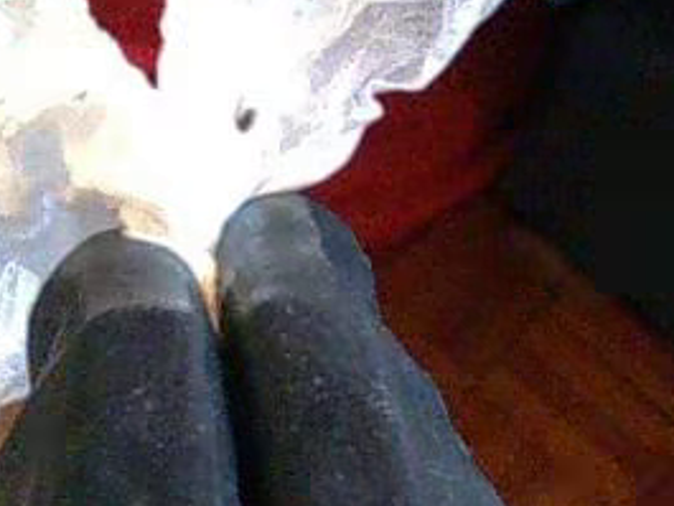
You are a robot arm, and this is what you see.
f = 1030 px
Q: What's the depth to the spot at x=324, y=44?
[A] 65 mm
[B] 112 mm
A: [B]
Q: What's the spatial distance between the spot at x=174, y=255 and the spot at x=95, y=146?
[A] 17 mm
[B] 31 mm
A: [A]
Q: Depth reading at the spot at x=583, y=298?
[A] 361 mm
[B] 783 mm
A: [B]
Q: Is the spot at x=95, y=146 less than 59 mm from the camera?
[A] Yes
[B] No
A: [B]
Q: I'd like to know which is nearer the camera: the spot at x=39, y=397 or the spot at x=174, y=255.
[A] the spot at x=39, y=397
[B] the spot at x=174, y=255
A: [A]
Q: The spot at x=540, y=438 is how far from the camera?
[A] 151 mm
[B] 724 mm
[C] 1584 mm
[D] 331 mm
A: [B]
